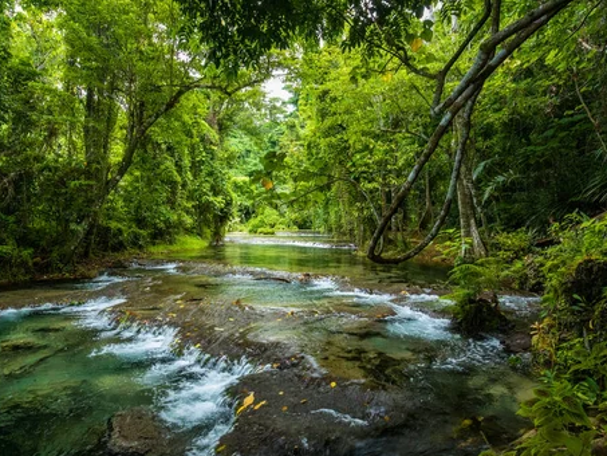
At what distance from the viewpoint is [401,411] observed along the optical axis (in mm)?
3877

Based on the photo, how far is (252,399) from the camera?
4.06m

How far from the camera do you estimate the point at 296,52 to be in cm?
1177

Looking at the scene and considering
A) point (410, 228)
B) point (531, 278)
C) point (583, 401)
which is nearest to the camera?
point (583, 401)

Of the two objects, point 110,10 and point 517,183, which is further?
point 517,183

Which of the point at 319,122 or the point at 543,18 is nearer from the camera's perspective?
the point at 543,18

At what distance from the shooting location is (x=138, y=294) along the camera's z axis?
28.9 feet

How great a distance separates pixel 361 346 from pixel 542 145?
9766 mm

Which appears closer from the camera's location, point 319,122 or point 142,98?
point 142,98

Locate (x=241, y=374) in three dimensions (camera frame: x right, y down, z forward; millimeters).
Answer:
(-811, 1884, 4793)

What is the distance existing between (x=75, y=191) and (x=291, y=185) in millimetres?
11343

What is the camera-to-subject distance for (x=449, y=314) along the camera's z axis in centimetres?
737

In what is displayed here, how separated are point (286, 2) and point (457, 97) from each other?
2170 millimetres

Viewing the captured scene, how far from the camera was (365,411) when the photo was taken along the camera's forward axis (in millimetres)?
3854

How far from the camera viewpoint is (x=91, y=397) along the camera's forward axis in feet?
13.8

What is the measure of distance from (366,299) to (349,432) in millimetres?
5359

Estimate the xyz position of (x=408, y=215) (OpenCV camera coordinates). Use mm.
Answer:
(6067, -770, 23122)

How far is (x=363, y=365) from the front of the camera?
485 centimetres

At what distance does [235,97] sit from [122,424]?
12.1 metres

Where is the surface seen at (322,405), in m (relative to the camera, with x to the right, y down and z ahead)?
(0.17, 1.82, 3.91)

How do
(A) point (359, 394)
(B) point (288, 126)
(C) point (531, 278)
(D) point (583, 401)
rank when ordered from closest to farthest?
1. (D) point (583, 401)
2. (A) point (359, 394)
3. (C) point (531, 278)
4. (B) point (288, 126)

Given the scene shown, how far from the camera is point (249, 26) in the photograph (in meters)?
3.58

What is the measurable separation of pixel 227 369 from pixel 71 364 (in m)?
2.28
